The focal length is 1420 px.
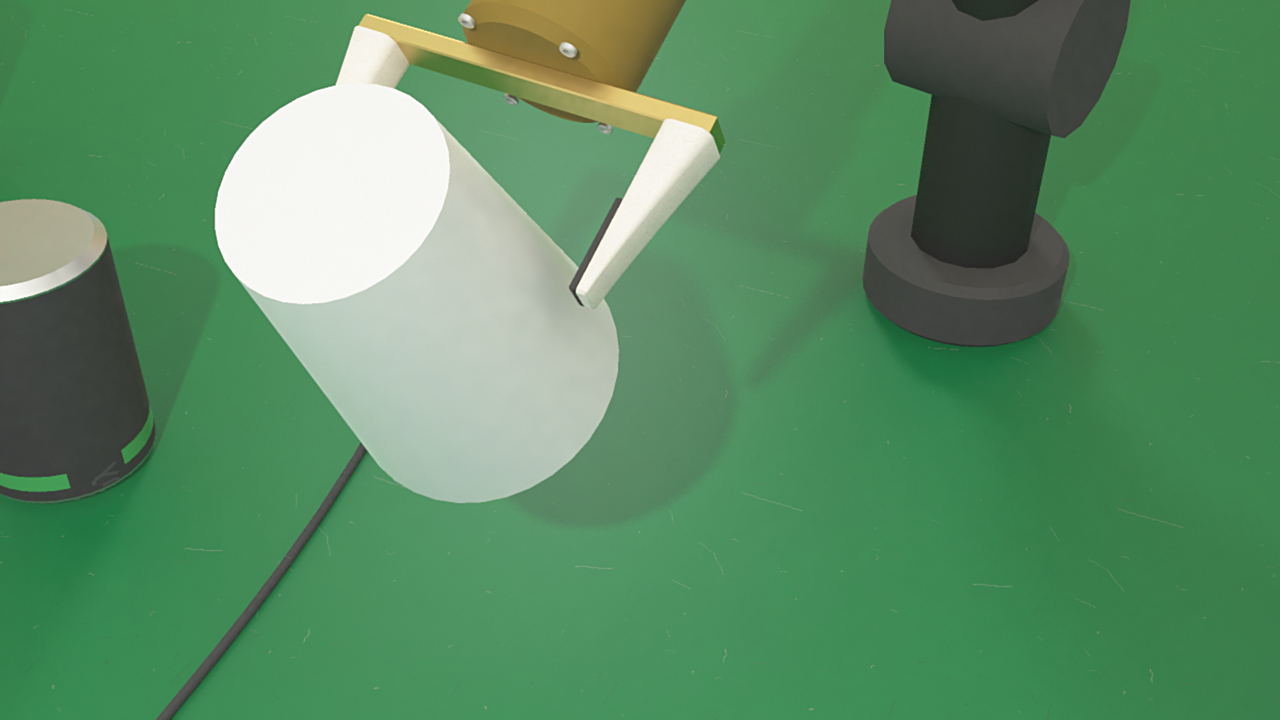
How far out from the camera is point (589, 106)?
405 millimetres

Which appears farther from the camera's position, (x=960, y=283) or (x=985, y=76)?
(x=960, y=283)

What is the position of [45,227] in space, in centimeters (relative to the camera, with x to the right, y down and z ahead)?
(-23.9, -5.3, 57.0)

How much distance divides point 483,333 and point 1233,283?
520 millimetres

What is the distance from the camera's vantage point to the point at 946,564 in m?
0.58

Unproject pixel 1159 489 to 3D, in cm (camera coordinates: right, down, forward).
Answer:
(22.6, 5.6, 61.6)

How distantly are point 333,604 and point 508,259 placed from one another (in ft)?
0.79

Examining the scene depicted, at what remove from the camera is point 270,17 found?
1.00 metres

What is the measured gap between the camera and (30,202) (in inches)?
23.04

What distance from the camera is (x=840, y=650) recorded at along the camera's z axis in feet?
1.77

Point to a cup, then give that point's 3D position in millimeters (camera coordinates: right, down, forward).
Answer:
(416, 294), at (-54, -16, 342)

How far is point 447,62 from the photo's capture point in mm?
423

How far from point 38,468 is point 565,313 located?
298 millimetres

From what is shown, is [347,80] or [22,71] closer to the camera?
[347,80]

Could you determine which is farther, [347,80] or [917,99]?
[917,99]

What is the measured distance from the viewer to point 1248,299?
73.5cm

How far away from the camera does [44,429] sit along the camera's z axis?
573 millimetres

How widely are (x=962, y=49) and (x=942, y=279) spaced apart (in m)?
0.12
